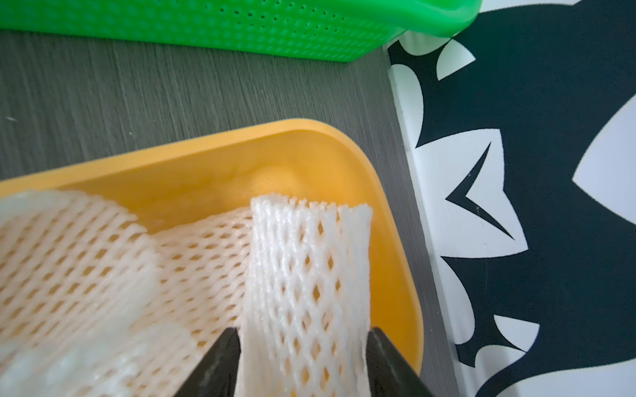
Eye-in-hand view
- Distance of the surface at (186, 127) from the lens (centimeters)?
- 16.1 centimeters
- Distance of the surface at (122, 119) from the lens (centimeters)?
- 14.4 centimeters
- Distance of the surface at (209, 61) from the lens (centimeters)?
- 17.4 centimeters
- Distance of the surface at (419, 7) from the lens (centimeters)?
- 13.7 centimeters
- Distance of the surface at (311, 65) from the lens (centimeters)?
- 21.9 centimeters
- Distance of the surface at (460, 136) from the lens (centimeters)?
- 26.2 centimeters
